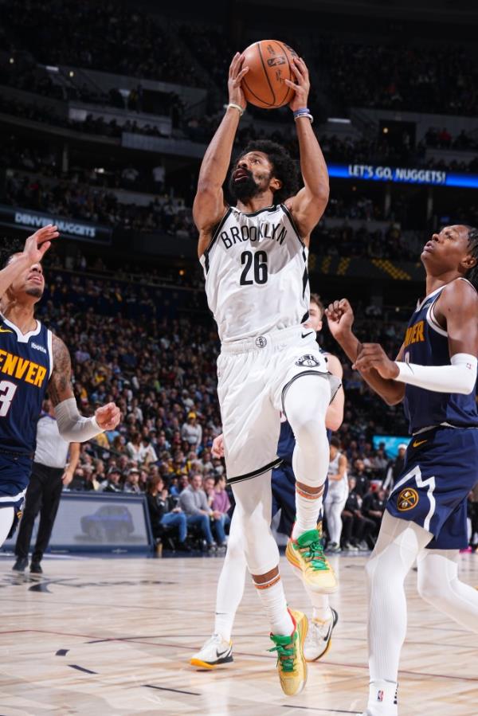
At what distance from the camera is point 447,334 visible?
12.1ft

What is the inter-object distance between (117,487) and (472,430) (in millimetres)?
10973

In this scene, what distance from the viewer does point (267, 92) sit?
4.35 m

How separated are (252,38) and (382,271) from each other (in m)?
12.9

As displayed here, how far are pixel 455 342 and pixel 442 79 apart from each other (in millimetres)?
38589

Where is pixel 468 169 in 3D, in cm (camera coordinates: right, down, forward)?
(921, -757, 3497)

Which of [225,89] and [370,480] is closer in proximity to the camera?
[370,480]

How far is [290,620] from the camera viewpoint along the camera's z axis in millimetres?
4094

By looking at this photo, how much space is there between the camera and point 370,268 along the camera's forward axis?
33.5 metres

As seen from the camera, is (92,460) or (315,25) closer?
(92,460)

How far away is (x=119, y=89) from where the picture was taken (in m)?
34.3

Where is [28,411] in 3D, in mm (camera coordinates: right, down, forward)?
(-1058, 268, 4383)

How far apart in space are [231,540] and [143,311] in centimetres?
2450

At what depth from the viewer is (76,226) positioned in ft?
94.6

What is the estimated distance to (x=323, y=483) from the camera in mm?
4234

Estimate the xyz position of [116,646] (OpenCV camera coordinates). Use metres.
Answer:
(-0.72, 1.70, 5.15)

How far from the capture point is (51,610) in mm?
6738

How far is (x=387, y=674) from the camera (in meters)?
3.29

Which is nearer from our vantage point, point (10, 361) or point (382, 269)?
point (10, 361)

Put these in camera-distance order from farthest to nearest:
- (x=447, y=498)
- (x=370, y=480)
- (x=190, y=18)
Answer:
1. (x=190, y=18)
2. (x=370, y=480)
3. (x=447, y=498)

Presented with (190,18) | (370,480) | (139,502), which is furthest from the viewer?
(190,18)

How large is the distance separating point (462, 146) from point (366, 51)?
22.7 feet

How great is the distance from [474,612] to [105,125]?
29960 millimetres
